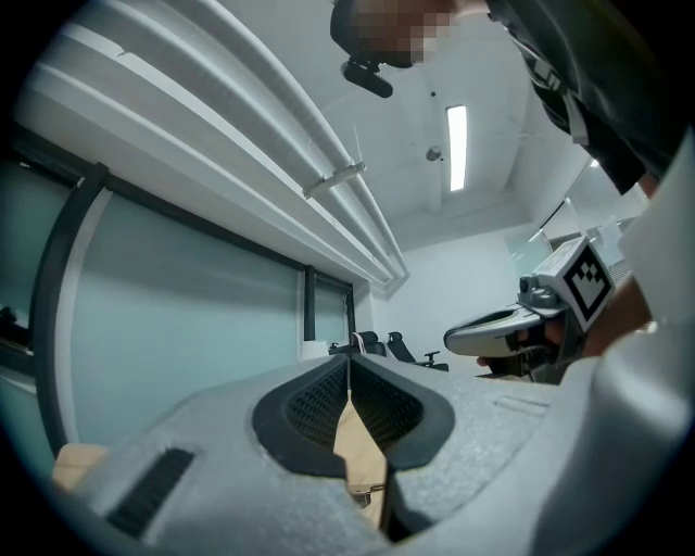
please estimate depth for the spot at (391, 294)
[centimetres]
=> Close to 294.2cm.
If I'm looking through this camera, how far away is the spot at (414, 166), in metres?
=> 2.049m from the camera.
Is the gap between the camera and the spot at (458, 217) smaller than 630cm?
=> yep
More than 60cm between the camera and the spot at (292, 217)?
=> yep
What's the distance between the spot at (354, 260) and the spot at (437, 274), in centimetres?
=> About 163.5cm, straight-line.
